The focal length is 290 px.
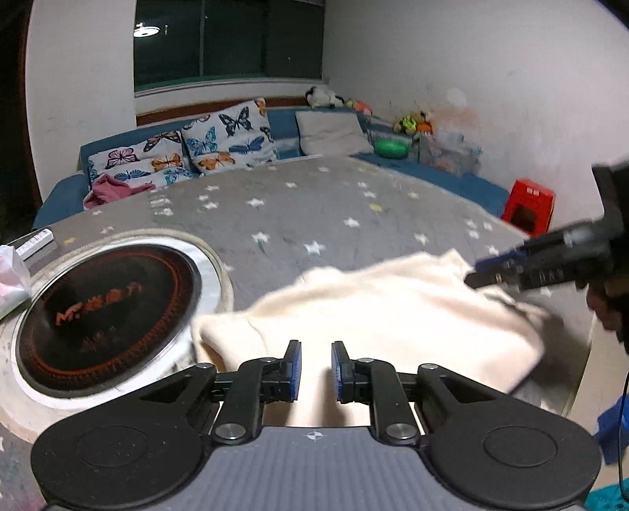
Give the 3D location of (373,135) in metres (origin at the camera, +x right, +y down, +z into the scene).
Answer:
(0.487, -1.199, 2.238)

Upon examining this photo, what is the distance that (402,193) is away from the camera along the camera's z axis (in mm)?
503

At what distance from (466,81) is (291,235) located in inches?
85.78

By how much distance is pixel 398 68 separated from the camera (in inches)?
77.29

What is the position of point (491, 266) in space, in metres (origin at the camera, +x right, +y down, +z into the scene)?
(0.164, -0.010, 0.239)

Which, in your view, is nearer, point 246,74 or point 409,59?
point 409,59

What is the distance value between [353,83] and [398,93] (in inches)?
21.85

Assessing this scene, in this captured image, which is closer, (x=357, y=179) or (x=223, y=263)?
(x=223, y=263)

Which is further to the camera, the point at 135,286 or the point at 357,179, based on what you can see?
the point at 357,179

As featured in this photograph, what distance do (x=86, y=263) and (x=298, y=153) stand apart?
6.471ft

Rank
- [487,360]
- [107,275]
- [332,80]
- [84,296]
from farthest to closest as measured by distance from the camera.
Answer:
[332,80]
[107,275]
[84,296]
[487,360]

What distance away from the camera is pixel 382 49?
1974mm

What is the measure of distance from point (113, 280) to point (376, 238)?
0.314 metres

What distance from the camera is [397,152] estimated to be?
77.84 inches

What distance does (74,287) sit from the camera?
25.4 centimetres

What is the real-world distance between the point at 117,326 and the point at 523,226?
1915 millimetres

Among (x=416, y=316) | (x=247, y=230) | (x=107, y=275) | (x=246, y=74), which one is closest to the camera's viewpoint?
(x=416, y=316)

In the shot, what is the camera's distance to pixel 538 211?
132.4cm

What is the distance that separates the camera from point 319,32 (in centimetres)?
232.3

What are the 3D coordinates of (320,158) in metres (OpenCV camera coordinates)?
(0.012, -0.298, 0.691)

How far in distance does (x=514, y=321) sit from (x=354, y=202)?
1.019ft

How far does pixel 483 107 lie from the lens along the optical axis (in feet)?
5.193

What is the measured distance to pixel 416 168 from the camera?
1.809m
